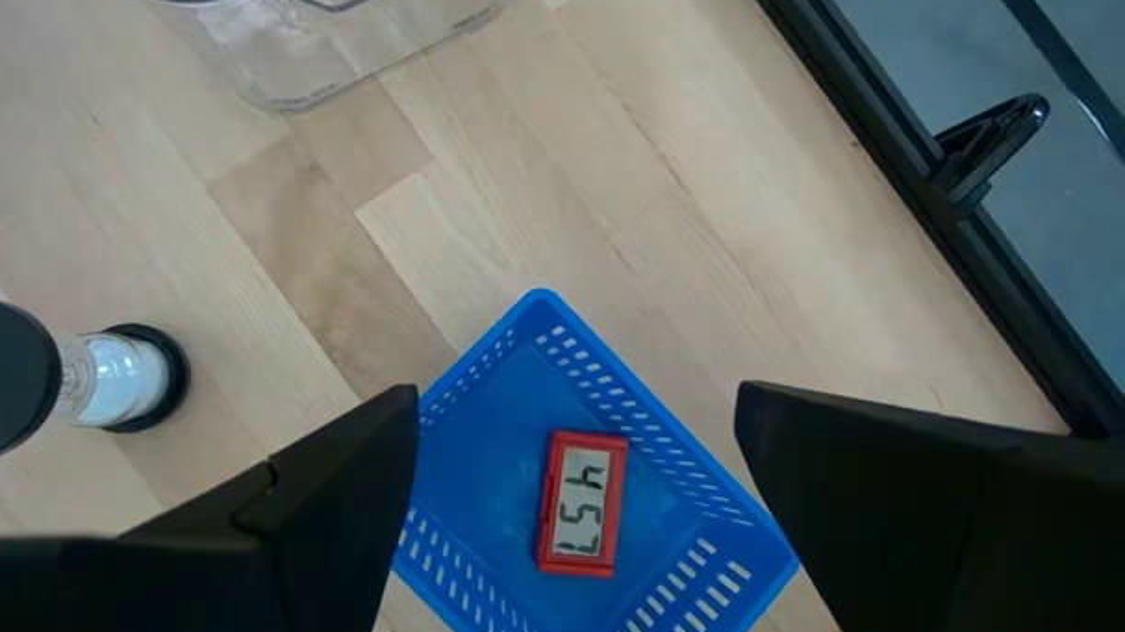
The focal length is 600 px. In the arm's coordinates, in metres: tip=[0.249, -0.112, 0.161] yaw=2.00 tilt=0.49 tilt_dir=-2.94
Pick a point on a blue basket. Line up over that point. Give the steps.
Blue basket: pixel (538, 382)
Spot straight below the gripper: (507, 394)
Error right in the picture ≈ 0.015 m
Error up in the picture ≈ 0.006 m
Picture right, in the arm's axes = (cos(yaw), sin(yaw)) = (cos(2.00), sin(2.00)) = (-0.416, 0.909)
Picture up, in the arm's axes = (-sin(yaw), cos(yaw)) = (-0.909, -0.416)
Move = error right × picture right + error up × picture up = 0.015 × (-0.416, 0.909) + 0.006 × (-0.909, -0.416) = (-0.012, 0.011) m
New position = tip + move = (0.249, -0.112) + (-0.012, 0.011) = (0.237, -0.101) m
Distance to move = √((-0.012)² + 0.011²) = 0.016 m
Lined up already (within 0.02 m)? 0.016 < 0.02, so yes
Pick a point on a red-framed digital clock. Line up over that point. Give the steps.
Red-framed digital clock: pixel (588, 456)
Spot straight below the gripper: (507, 394)
Error right in the picture ≈ 0.036 m
Error up in the picture ≈ -0.027 m
Picture right, in the arm's axes = (cos(yaw), sin(yaw)) = (cos(2.00), sin(2.00)) = (-0.416, 0.909)
Picture up, in the arm's axes = (-sin(yaw), cos(yaw)) = (-0.909, -0.416)
Move = error right × picture right + error up × picture up = 0.036 × (-0.416, 0.909) + (-0.027) × (-0.909, -0.416) = (0.010, 0.044) m
New position = tip + move = (0.249, -0.112) + (0.010, 0.044) = (0.259, -0.068) m
Distance to move = √(0.010² + 0.044²) = 0.045 m
Lined up already (within 0.02 m)? 0.045 ≥ 0.02, so no
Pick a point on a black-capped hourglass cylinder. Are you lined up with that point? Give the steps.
Black-capped hourglass cylinder: pixel (26, 375)
Spot straight below the gripper: (507, 394)
Error right in the picture ≈ -0.143 m
Error up in the picture ≈ 0.006 m
Picture right, in the arm's axes = (cos(yaw), sin(yaw)) = (cos(2.00), sin(2.00)) = (-0.416, 0.909)
Picture up, in the arm's axes = (-sin(yaw), cos(yaw)) = (-0.909, -0.416)
Move = error right × picture right + error up × picture up = -0.143 × (-0.416, 0.909) + 0.006 × (-0.909, -0.416) = (0.054, -0.132) m
New position = tip + move = (0.249, -0.112) + (0.054, -0.132) = (0.303, -0.244) m
Distance to move = √(0.054² + (-0.132)²) = 0.143 m
Lined up (within 0.02 m)? 0.143 ≥ 0.02, so no
